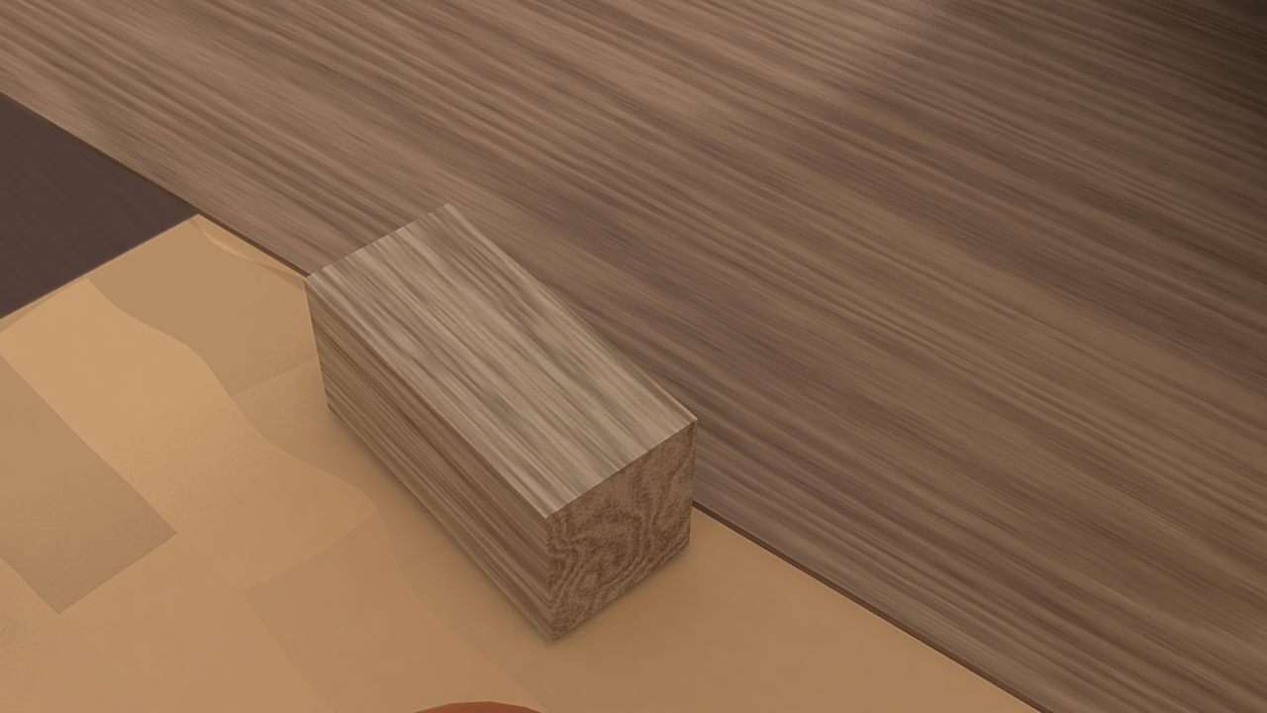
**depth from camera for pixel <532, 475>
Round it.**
Pixel <532, 475> sits about 26cm away.

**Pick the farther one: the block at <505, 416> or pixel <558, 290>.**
Looks like pixel <558, 290>.

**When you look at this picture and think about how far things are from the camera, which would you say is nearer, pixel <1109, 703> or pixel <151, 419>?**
Pixel <1109, 703> is closest.

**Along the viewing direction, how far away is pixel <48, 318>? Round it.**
I'd say 34cm.

